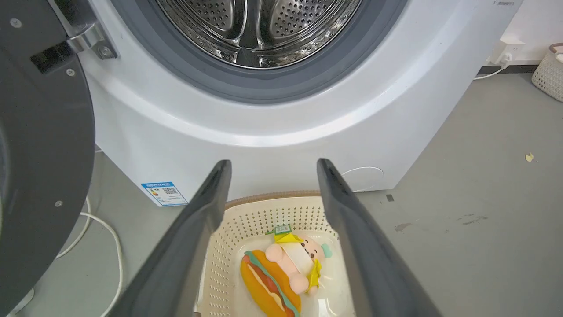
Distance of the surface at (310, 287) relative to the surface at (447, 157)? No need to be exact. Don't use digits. sixty centimetres
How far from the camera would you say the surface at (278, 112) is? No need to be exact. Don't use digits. thirty-seven centimetres
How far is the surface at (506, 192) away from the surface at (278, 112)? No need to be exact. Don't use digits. seventy-two centimetres
